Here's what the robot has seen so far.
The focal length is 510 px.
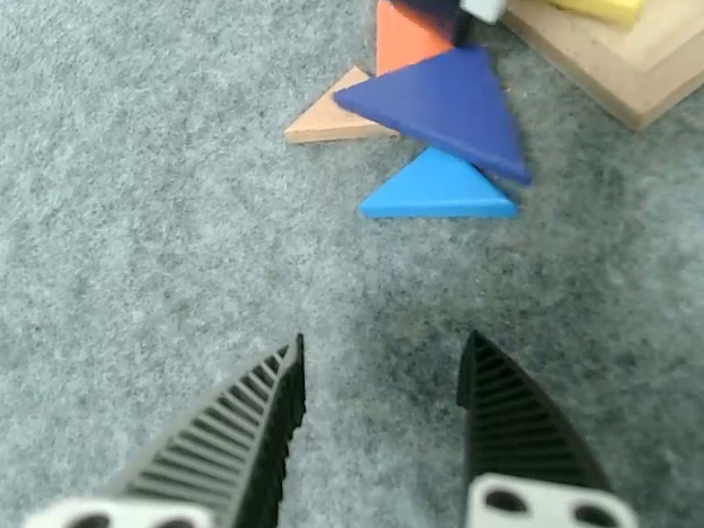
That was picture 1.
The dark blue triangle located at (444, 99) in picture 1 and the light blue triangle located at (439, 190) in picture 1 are 1 inch apart.
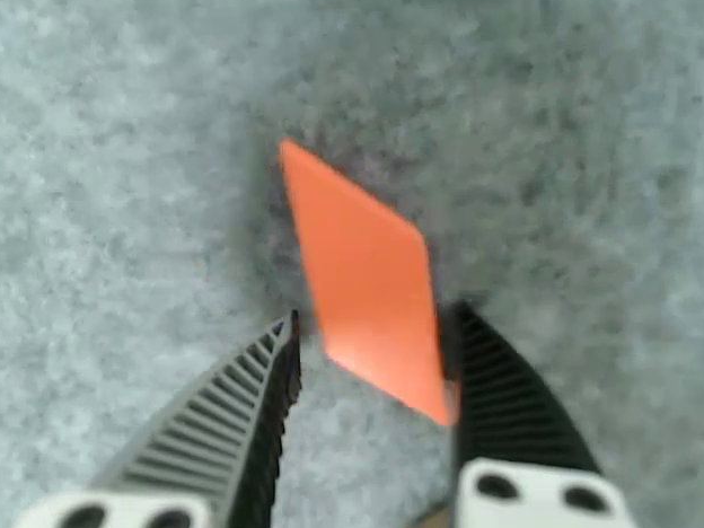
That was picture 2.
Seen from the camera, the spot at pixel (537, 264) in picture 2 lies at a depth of 5 inches.
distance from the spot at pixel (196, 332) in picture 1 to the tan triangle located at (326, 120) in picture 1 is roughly 3 inches
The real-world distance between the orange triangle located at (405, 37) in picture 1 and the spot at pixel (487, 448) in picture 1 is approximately 5 inches.
